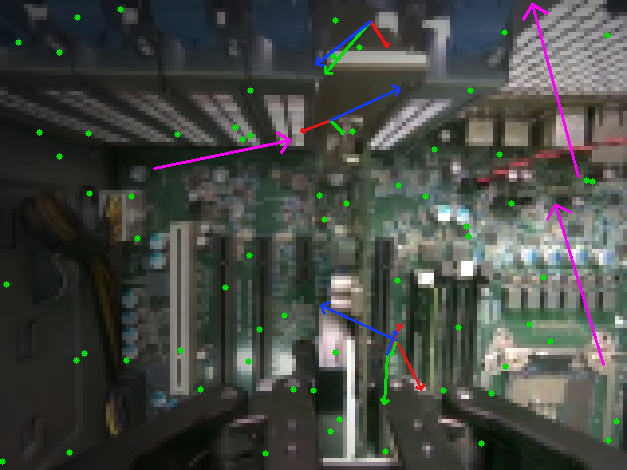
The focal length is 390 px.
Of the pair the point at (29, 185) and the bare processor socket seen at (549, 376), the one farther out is the bare processor socket seen at (549, 376).
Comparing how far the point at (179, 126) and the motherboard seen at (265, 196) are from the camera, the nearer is the point at (179, 126).
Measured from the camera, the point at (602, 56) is twelve centimetres away.
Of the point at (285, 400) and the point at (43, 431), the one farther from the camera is the point at (43, 431).
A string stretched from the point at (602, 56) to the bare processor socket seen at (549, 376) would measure sixteen centimetres.
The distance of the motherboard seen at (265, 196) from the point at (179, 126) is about six centimetres.
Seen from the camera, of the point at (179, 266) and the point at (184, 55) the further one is the point at (179, 266).
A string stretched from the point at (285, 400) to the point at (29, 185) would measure thirteen centimetres.
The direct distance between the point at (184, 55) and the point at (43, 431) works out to sixteen centimetres.
